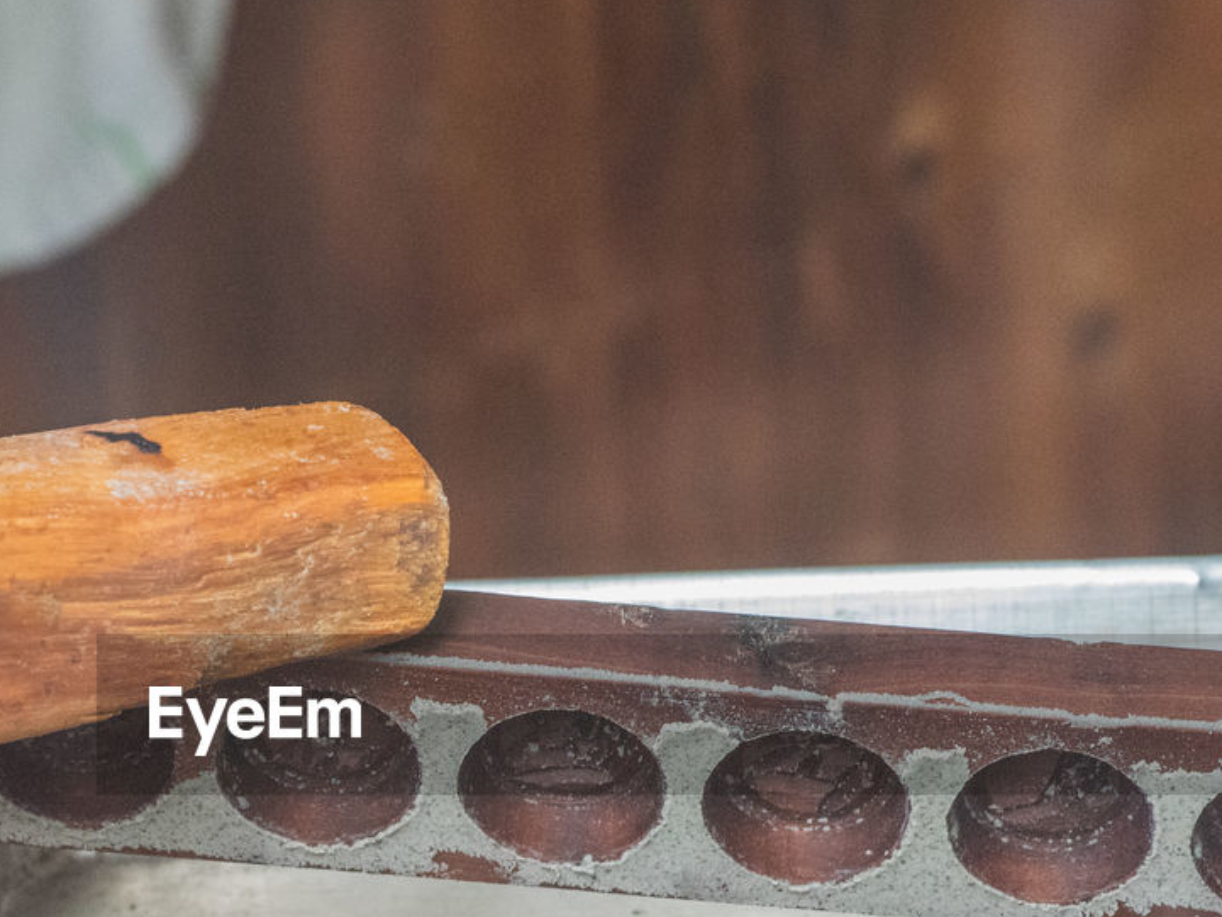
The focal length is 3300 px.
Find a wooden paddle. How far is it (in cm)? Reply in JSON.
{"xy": [41, 604], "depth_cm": 50.3}
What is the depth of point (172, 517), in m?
0.51
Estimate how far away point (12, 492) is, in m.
0.50
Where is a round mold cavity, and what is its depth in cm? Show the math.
Position in the image: (804, 807)
Opposite edges: (700, 797), (907, 816)
Span in pixels = sqrt((907 - 700)^2 + (816 - 797)^2) = 208 px
Actual span ≈ 3.5 cm
Distance from the camera = focal length * actual span / span in pixels = 3300 * 3.5 / 208 = 55.5 cm
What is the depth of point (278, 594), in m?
0.52
